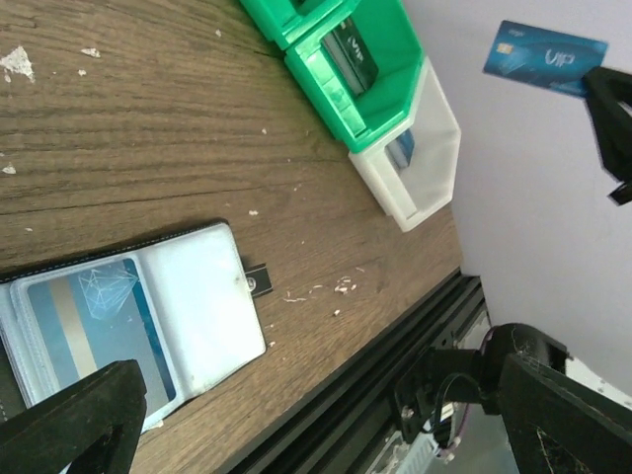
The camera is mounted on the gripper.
Measuring each object's horizontal distance from the right edge of the image, which is closer, the blue card at (529, 54) or the thin card at (95, 321)?
Answer: The blue card.
Is it untrue that the blue card at (529, 54) is not left of the thin card at (95, 321)?
Answer: No.
At a constant speed, which of the thin card at (95, 321) or the blue card at (529, 54) would the camera reach sooner if heading straight for it?
Answer: The thin card.
